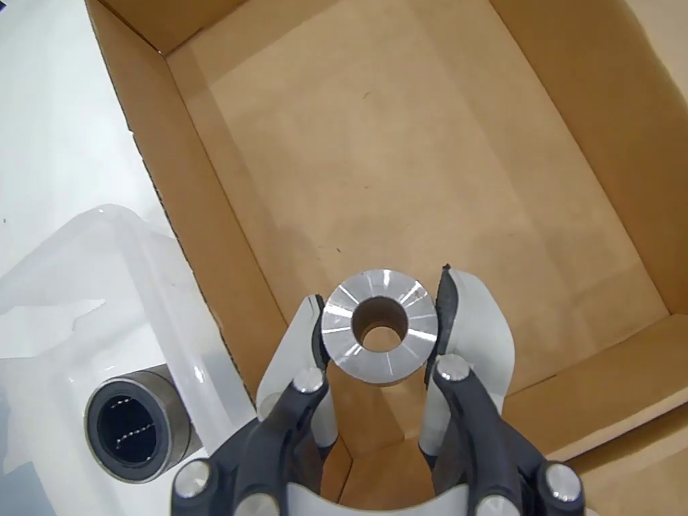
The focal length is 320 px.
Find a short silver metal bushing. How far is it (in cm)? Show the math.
Location: (339, 321)
Endpoints: (357, 379), (400, 273)
Size in the image = √((400 − 357)² + (379 − 273)²) = 114 px
Physical size ≈ 3.8 cm
Depth = focal length × physical size ÷ size in the image = 320 × 3.8 ÷ 114 = 10.7 cm
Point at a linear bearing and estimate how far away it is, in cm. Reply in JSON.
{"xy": [137, 425], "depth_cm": 16.3}
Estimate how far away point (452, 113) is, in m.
0.187
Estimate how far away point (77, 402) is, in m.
0.230
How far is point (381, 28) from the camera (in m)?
0.193
